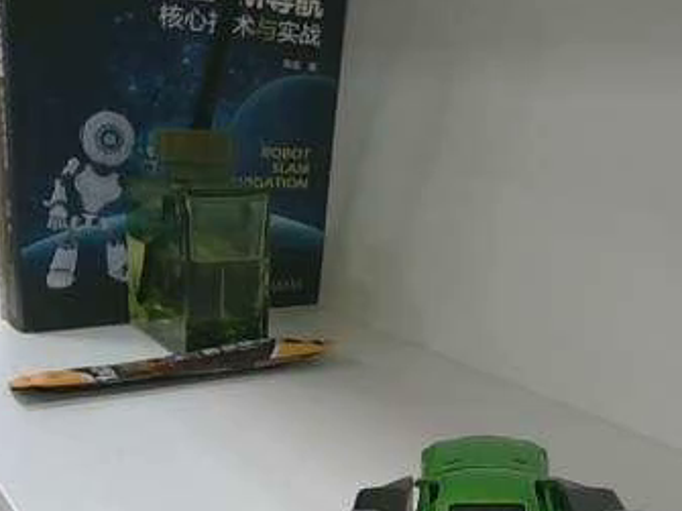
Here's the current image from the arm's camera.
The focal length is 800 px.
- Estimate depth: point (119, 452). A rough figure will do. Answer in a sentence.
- From the lens, point (119, 452) is about 31cm away.
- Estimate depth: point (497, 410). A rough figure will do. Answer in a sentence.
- From the lens, point (497, 410) is about 37cm away.
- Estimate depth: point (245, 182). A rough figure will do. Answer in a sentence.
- From the lens, point (245, 182) is about 51cm away.
